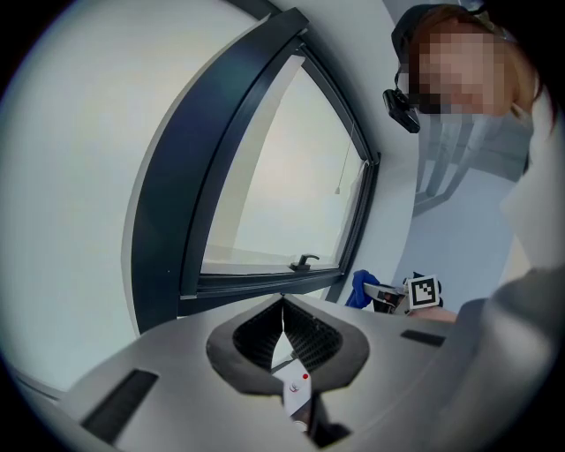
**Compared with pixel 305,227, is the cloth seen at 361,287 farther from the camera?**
No.

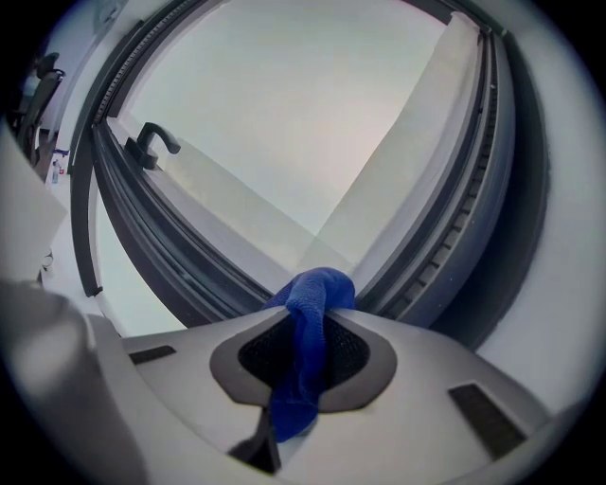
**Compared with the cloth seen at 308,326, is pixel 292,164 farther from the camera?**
Yes.

